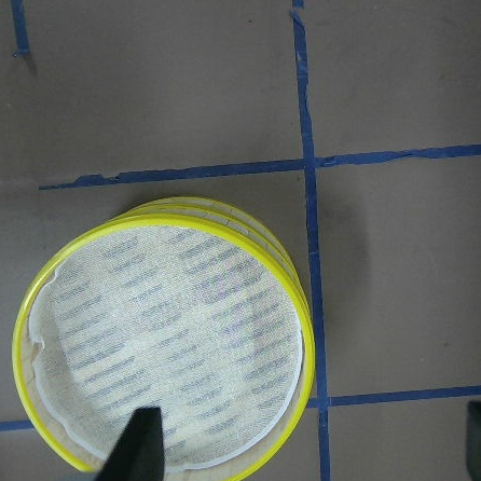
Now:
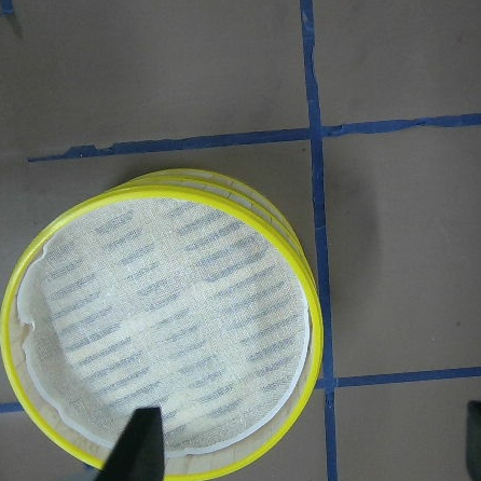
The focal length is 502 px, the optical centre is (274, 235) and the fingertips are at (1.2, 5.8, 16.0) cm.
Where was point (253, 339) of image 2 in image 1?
[250, 358]
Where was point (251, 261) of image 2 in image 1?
[248, 284]
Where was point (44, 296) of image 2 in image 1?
[54, 316]
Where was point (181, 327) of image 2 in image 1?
[182, 346]
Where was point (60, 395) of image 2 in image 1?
[67, 411]
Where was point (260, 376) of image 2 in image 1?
[256, 394]
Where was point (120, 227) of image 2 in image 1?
[125, 252]
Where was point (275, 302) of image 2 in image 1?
[270, 323]
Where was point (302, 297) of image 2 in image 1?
[296, 318]
